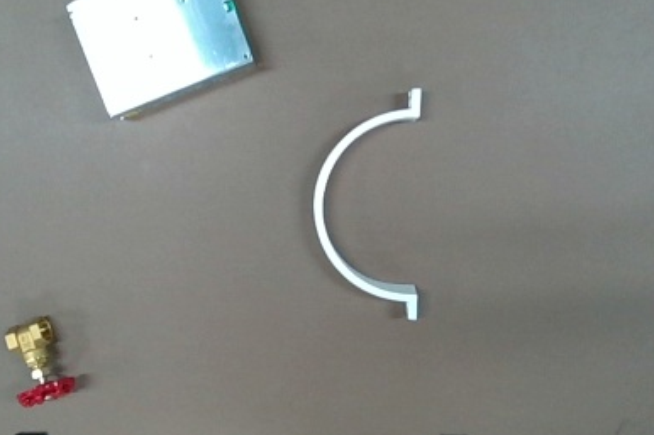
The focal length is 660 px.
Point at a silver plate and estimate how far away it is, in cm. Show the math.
Position in the image: (161, 34)
Opposite edges: (89, 62), (232, 5)
Size in the image = √((232 - 89)² + (62 - 5)²) = 154 px
True size ≈ 12.8 cm
Depth = focal length × true size / size in the image = 660 × 12.8 / 154 = 54.9 cm
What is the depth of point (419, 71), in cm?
57.5
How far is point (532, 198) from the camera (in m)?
0.58
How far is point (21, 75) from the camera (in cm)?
58.5
